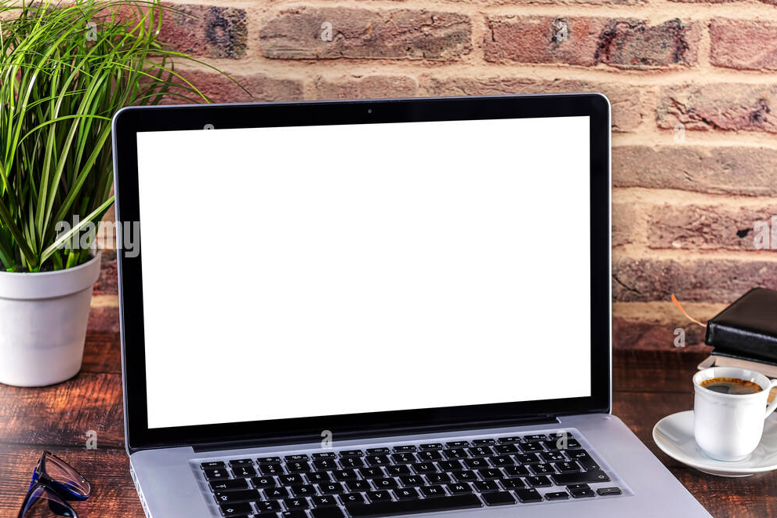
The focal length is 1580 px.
The longest measurement of the red brick located at <546, 85> is around one hundred eighty-nine millimetres.
Measured from the camera, the farther of the white saucer and the red brick located at <546, 85> is the red brick.
Looking through the camera, the laptop keyboard is about one thousand one hundred thirteen millimetres away.
The longest side of the spacebar key located at <413, 506> is approximately ninety-one millimetres.
